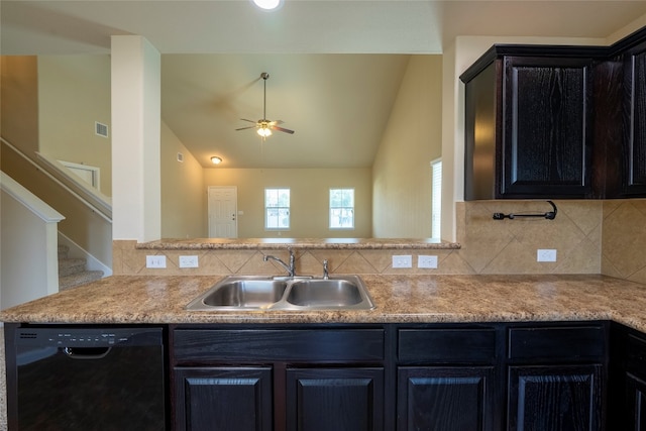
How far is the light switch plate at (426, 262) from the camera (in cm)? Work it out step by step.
Opposite edges: (417, 262), (437, 262)
Real span ≈ 13.2 cm
Span in pixels = 437 − 417 = 20 px
Focal length ≈ 280 px
Depth = focal length × real span / span in pixels = 280 × 13.2 / 20 = 184.8 cm
